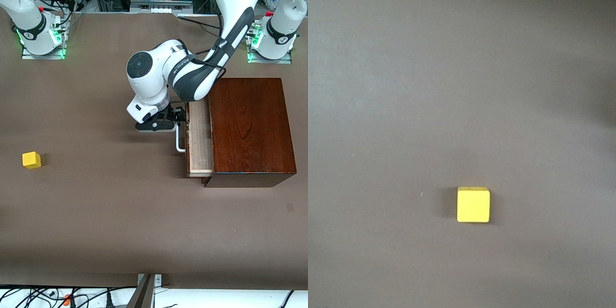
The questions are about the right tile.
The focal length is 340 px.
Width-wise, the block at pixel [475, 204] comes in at 5.2 cm.
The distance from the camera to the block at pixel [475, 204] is 51.9 cm.
